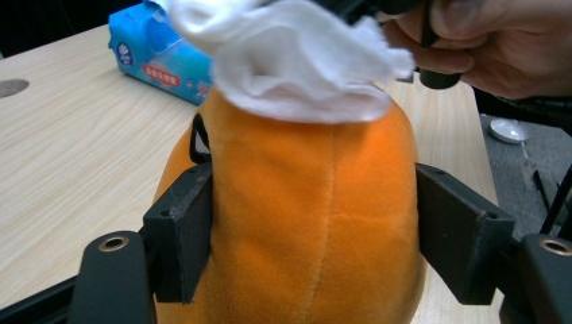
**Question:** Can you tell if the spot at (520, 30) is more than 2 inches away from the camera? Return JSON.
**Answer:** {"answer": true}

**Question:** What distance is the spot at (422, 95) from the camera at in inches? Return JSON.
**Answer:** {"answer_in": 13.8}

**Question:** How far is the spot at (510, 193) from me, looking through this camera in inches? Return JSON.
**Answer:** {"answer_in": 45.0}

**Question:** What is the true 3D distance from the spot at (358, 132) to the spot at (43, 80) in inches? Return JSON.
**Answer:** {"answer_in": 16.9}

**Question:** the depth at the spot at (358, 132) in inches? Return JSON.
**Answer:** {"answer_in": 2.9}

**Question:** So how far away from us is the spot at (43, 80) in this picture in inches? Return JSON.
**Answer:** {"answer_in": 14.0}

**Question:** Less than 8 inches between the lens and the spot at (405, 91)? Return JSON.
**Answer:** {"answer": false}

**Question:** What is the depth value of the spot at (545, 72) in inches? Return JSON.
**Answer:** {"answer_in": 6.0}

